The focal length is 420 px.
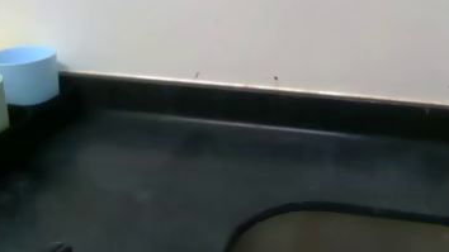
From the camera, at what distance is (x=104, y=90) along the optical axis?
58.1 cm

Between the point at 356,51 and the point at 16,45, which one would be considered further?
the point at 16,45

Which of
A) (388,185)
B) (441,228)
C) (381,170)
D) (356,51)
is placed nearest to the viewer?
(441,228)

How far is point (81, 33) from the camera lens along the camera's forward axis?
56.9cm

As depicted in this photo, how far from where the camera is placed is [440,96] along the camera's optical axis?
1.535 ft

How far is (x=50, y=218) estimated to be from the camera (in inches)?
15.57

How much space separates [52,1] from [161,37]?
0.15 m

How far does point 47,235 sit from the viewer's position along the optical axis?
0.38 m

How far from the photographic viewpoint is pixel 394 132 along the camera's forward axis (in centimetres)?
48.7

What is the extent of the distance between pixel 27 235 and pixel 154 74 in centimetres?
26.1

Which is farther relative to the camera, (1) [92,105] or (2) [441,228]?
(1) [92,105]

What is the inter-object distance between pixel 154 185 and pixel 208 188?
0.185 ft

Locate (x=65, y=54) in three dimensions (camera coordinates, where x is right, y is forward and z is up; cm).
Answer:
(-21.1, 59.0, 9.5)

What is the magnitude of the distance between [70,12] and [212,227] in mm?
355

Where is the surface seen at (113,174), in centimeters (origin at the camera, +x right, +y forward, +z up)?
(-11.5, 45.8, -5.1)

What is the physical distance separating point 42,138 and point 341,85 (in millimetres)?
364

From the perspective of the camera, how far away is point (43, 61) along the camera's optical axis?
0.52 m

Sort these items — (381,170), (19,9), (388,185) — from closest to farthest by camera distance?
1. (388,185)
2. (381,170)
3. (19,9)

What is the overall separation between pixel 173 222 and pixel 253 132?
0.19 meters

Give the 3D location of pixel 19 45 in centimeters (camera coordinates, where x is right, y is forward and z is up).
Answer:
(-27.6, 60.4, 11.0)

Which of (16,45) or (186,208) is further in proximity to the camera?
(16,45)

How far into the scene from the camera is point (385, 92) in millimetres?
487

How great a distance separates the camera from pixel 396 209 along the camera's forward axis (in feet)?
1.22
